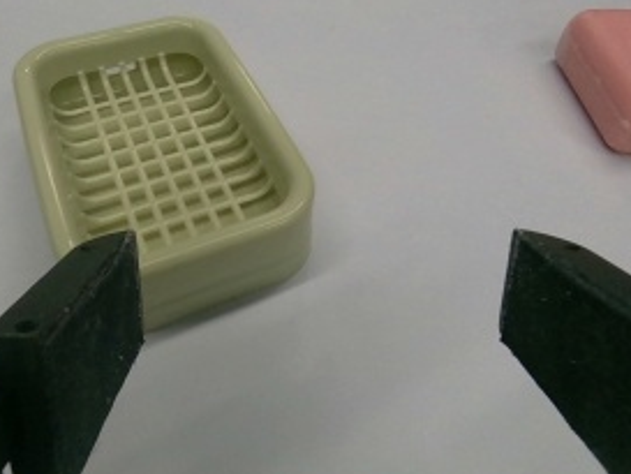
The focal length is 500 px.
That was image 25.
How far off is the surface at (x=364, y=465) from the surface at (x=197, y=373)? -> 0.057 m.
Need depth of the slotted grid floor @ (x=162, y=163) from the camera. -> 0.183 m.
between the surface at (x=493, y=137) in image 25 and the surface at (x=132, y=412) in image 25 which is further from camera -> The surface at (x=493, y=137) in image 25.
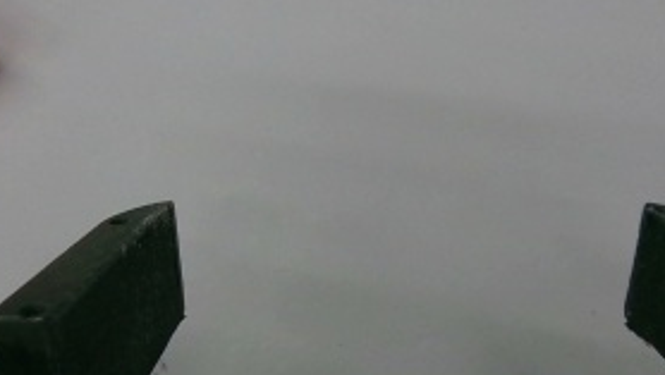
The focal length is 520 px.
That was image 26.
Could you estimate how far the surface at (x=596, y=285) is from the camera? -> 0.127 m.
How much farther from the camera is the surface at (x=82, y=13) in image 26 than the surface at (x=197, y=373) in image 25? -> 0.034 m.
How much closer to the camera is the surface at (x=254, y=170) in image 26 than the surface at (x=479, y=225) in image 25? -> 0.054 m.
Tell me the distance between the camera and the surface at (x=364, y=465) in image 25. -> 0.147 m.
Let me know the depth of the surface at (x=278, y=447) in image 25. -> 0.147 m.
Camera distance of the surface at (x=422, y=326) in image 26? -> 0.123 m.
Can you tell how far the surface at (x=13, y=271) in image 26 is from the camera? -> 0.134 m.
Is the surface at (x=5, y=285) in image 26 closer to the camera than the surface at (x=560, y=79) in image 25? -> Yes.
